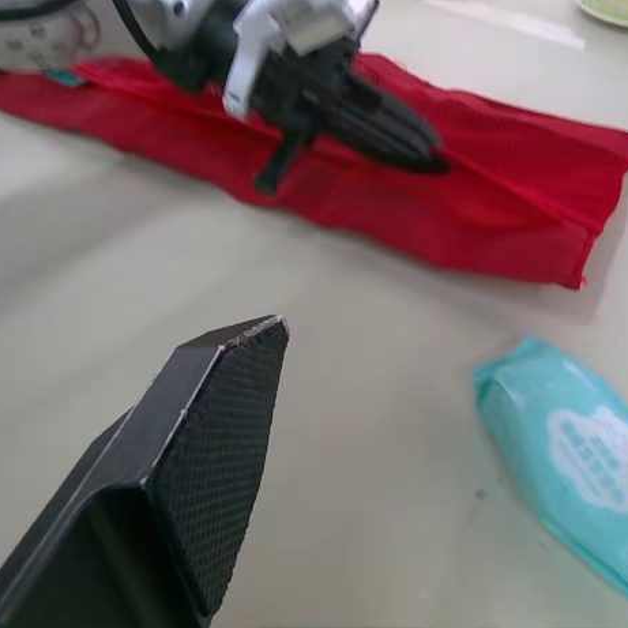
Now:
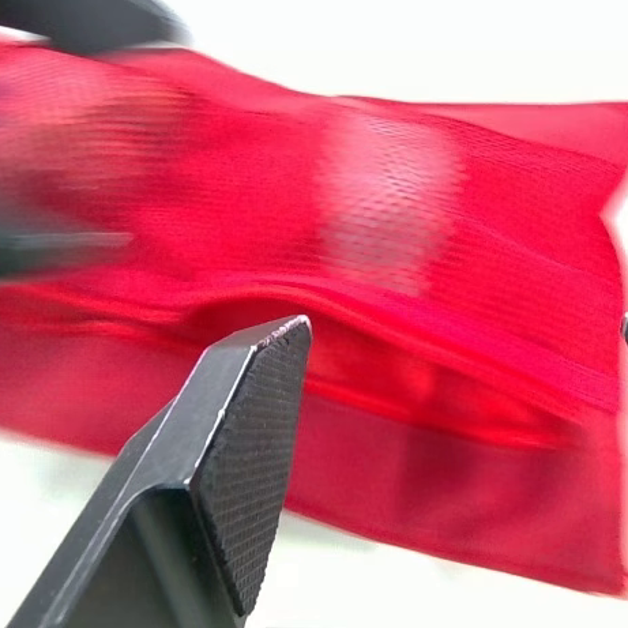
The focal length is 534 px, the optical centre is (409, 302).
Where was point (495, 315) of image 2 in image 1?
out of view
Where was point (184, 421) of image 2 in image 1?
on the gripper
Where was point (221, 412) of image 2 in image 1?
on the gripper
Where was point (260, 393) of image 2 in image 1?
on the gripper
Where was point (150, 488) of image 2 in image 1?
on the gripper
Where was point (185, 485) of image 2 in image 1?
on the gripper
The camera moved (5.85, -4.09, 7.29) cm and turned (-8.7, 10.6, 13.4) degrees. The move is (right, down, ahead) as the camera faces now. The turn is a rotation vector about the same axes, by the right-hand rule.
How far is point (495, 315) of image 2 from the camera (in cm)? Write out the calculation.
Same point in image 1: out of view, so can't triangulate
Estimated depth ≈ 13.5 cm
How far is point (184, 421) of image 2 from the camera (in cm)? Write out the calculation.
Same point in image 1: it moves with the camera, so can't triangulate
Estimated depth ≈ 6.4 cm
